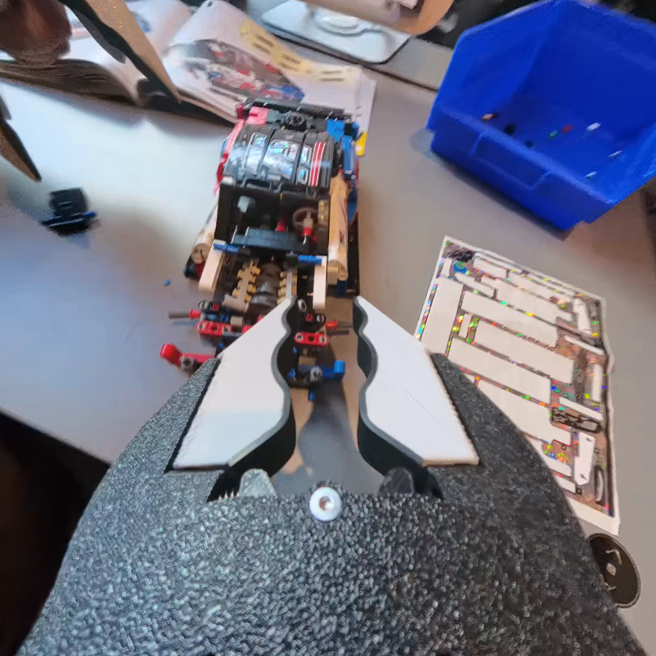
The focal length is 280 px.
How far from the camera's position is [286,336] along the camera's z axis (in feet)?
0.34

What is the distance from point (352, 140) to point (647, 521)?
14.83 inches

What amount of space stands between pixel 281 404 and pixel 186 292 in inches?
7.19

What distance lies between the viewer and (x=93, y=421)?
173 mm

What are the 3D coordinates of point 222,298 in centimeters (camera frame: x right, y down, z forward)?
(-7.2, -2.0, 18.7)

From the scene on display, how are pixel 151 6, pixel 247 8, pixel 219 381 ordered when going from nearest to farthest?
pixel 219 381 → pixel 151 6 → pixel 247 8

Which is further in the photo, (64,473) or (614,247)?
(614,247)

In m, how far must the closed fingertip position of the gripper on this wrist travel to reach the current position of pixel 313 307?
0.03

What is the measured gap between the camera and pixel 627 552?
0.17m

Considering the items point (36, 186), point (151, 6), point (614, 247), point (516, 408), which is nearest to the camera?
point (516, 408)

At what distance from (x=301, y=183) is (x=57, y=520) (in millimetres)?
310

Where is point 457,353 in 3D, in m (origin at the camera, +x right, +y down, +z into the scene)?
(0.104, 0.021, 0.222)

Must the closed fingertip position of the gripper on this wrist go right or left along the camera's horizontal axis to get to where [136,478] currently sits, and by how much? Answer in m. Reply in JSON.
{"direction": "left", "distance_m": 0.041}

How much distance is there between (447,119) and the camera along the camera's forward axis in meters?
0.30

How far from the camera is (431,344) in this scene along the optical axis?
22.3 centimetres

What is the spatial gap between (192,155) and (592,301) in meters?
0.43

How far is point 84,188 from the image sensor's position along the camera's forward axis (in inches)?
10.07

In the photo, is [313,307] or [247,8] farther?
[247,8]

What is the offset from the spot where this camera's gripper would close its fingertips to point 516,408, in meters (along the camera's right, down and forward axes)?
(0.142, 0.074, 0.054)

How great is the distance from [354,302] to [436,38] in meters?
1.72

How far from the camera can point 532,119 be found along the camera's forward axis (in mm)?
409

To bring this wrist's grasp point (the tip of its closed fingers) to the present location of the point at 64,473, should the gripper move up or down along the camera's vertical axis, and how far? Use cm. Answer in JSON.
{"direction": "down", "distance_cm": 13.4}

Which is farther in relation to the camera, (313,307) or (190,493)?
(313,307)

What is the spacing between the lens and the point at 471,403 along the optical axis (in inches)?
3.05

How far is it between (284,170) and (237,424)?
0.601ft

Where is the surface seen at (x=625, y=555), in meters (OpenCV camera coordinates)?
(0.185, 0.141, 0.171)

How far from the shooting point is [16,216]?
0.23 meters
